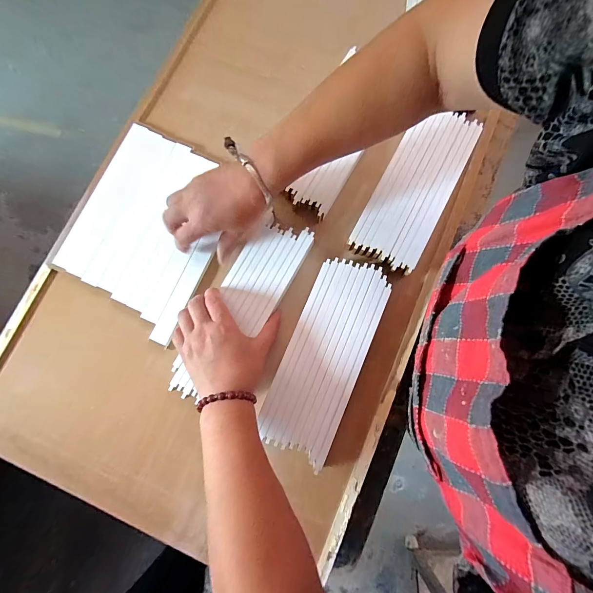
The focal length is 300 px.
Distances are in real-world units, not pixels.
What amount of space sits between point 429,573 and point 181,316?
1.06m

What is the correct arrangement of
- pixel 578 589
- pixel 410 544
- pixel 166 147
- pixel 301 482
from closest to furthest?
pixel 578 589
pixel 301 482
pixel 166 147
pixel 410 544

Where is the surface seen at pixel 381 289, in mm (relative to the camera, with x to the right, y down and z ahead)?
(109, -9, 387)

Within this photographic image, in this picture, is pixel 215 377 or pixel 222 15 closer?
pixel 215 377

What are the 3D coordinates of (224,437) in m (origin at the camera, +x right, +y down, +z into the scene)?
(-0.068, 0.133, 0.285)

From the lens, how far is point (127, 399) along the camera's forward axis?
40.7 cm

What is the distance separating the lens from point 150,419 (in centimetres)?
40.1

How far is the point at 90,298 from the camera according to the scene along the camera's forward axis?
0.42 metres

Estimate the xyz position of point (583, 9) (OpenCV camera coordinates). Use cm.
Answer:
(14.6, -14.6, 15.3)

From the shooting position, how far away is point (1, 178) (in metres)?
1.37

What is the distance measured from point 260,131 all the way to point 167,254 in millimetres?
234

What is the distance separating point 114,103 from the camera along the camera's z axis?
1486 mm

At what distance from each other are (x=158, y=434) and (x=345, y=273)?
0.32 metres

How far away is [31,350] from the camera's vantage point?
403 millimetres

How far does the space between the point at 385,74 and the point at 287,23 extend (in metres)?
0.35

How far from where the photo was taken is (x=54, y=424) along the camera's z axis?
392 mm

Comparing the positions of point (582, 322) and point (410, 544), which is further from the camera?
point (410, 544)

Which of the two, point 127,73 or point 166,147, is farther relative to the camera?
point 127,73

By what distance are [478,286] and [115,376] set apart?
44.1cm

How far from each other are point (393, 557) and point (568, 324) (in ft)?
4.42

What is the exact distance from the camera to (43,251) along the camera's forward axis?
1.32m

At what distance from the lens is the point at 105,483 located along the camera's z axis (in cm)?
37.5

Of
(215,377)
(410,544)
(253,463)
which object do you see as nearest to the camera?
(253,463)
